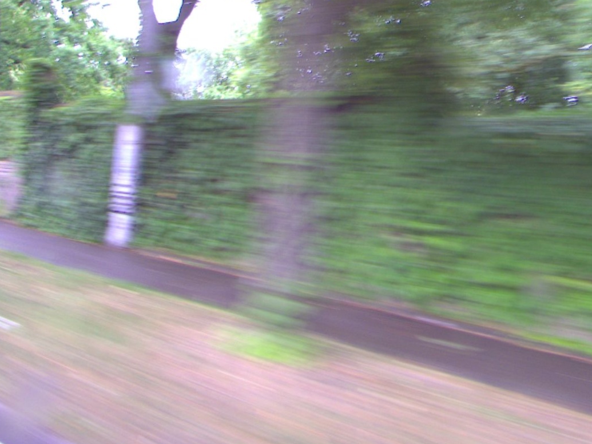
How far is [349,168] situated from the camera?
7849 mm

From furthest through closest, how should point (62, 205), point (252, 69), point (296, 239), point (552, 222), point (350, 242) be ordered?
point (252, 69) → point (62, 205) → point (350, 242) → point (552, 222) → point (296, 239)

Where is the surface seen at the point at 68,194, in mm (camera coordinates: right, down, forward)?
(-4272, -510, 11244)

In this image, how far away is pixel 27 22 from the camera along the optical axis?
111 ft

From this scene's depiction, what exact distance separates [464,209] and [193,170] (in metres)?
4.72

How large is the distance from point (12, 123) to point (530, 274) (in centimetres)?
1110

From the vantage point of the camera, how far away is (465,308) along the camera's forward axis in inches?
264

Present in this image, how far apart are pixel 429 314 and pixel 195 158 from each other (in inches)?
185

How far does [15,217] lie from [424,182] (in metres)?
8.94

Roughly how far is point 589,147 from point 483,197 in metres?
1.29

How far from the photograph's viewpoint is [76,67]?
102 feet

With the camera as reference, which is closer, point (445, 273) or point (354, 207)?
point (445, 273)

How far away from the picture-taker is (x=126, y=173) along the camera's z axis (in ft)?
32.5

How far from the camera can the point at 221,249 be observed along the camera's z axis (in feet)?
30.4

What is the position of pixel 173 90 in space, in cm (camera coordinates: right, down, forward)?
(-267, -281, 1276)

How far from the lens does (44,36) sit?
1200 inches

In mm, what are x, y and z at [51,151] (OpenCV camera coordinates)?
(-4746, -1342, 11624)

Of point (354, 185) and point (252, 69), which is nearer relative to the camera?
point (354, 185)

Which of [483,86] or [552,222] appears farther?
[483,86]

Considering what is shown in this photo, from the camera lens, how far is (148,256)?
957cm

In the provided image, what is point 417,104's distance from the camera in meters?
7.17

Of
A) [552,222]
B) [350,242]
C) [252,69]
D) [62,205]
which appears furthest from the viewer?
[252,69]

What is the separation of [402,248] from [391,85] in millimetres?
2181
